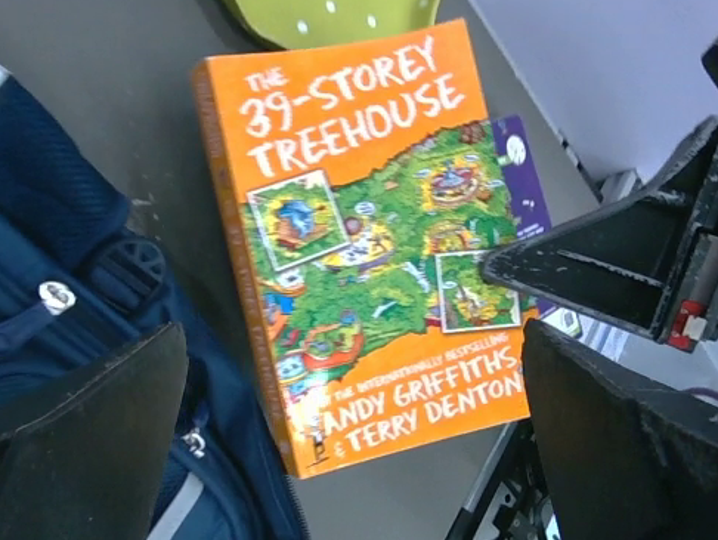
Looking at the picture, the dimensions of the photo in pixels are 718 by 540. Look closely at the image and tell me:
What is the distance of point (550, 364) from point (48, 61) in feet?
0.94

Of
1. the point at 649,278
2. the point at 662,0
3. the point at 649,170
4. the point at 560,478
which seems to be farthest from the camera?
the point at 649,170

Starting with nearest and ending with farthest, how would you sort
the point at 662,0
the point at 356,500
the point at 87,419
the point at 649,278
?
the point at 87,419 → the point at 649,278 → the point at 356,500 → the point at 662,0

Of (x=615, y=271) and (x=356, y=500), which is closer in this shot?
(x=615, y=271)

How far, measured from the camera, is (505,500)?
445 millimetres

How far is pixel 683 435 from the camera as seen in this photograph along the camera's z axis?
0.08 metres

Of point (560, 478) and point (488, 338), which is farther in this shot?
point (488, 338)

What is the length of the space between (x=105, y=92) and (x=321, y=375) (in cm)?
19.0

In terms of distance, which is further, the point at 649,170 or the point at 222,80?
the point at 649,170

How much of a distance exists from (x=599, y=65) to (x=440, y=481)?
38.8 cm

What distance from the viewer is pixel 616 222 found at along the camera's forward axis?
26.3 cm

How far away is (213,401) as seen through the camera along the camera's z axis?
283mm

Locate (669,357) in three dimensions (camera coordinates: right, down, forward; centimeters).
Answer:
(33.2, 9.3, 61.9)

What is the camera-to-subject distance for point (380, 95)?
28.1 cm

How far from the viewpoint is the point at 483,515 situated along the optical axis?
430mm

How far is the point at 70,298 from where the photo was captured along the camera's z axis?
9.60 inches

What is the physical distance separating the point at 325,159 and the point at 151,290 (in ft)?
0.34

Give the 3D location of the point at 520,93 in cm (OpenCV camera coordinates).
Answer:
(14.4, -15.7, 51.3)

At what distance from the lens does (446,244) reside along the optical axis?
284 mm

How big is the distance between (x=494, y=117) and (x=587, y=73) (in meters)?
0.12

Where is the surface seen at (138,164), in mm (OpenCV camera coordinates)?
(-121, -57, 311)

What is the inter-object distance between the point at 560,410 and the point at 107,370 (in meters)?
0.09

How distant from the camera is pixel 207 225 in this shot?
0.33 meters
